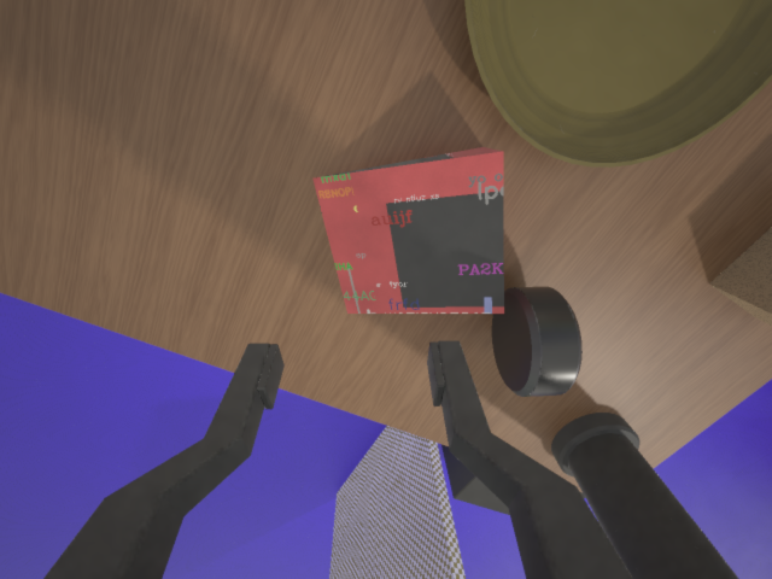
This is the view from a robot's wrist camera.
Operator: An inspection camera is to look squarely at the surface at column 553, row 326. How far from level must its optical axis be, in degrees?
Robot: 41°
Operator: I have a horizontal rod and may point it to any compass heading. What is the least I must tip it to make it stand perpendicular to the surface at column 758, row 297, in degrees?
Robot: 0°
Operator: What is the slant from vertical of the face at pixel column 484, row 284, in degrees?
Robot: 72°
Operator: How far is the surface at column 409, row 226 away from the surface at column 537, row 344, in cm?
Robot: 12 cm
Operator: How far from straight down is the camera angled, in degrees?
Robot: 27°
